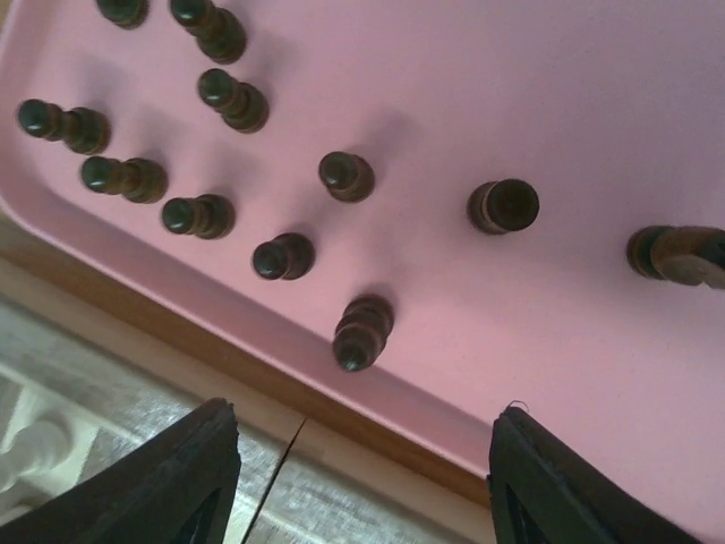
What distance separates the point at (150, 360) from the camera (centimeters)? 14.6 centimeters.
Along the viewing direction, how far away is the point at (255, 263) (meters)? 0.127 meters.
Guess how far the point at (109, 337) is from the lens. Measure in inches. 5.8 inches.
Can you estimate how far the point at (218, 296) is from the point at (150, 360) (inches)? 1.2 inches.
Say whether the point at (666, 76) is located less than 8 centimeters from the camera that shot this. No.
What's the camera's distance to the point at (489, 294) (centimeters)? 14.4 centimeters.
